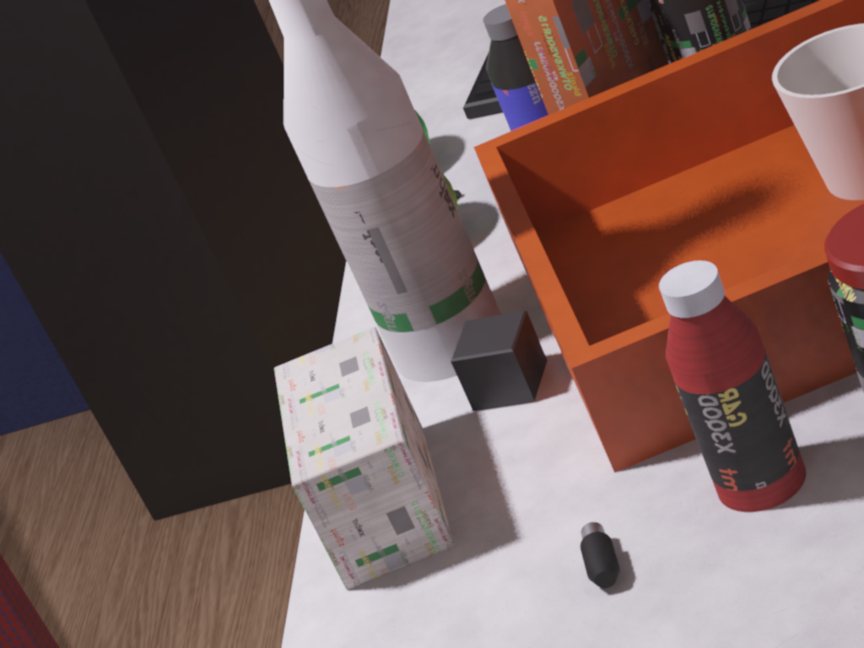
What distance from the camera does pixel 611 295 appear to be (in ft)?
4.11

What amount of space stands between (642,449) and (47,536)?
208.9 cm

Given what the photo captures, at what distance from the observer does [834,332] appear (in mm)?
1084

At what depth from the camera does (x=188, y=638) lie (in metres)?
2.70

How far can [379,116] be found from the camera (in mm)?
1158

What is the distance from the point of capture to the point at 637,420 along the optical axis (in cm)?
109.1

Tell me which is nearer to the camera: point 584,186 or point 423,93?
point 584,186

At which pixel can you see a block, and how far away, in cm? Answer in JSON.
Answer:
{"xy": [499, 361], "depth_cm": 117.7}

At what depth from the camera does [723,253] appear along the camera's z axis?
124.4cm

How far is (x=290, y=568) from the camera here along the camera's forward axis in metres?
2.75

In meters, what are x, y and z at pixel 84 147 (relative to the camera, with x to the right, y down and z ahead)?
(-0.460, -0.234, 2.622)

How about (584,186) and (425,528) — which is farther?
(584,186)

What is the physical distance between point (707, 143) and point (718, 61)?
5.9 centimetres

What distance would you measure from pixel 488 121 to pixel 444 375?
1.114ft

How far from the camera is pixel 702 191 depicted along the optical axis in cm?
131.6

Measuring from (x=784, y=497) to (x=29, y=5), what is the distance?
1710mm

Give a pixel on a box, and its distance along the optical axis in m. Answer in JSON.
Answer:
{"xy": [360, 459], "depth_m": 1.066}

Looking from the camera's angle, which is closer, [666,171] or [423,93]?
[666,171]

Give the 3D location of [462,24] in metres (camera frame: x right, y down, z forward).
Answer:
(0.026, -0.256, 1.696)
